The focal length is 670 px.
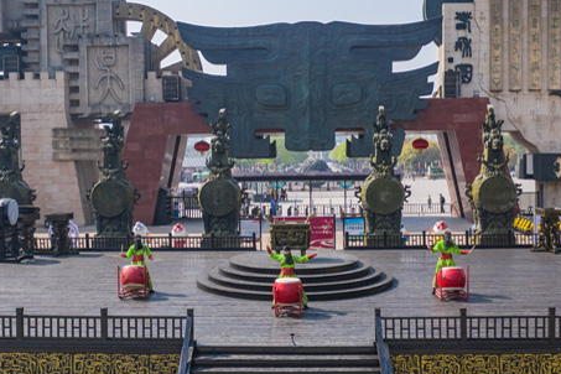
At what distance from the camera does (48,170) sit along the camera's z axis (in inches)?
1644

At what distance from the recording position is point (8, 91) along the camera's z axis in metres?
41.5

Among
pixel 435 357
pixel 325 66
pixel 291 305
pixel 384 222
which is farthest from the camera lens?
pixel 325 66

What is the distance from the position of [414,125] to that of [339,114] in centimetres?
452

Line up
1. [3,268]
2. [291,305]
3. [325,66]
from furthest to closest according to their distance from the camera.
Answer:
[325,66], [3,268], [291,305]

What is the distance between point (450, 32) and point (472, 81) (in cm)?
316

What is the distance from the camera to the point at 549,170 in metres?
39.6

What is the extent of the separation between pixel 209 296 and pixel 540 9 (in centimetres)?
3048

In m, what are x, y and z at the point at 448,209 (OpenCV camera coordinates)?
(13.06, 1.78, 51.48)

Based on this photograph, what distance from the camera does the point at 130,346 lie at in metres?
13.4

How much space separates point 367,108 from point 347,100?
1232 mm

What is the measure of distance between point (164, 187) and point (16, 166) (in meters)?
15.5

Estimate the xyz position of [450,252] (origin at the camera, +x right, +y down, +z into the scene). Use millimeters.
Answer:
(4418, 1693, 17302)

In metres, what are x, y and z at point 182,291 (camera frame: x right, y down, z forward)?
(-2.68, 2.87, 18.42)

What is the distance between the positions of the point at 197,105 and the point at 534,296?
26.3 meters

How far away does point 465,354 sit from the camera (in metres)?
13.1

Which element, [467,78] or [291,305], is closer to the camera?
[291,305]

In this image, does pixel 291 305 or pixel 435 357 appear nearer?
pixel 435 357

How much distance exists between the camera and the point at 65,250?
84.1 ft

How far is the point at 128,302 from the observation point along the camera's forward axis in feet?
56.1

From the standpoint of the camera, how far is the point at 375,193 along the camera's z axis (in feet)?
88.1

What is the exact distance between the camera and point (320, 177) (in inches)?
1764

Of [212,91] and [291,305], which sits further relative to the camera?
[212,91]
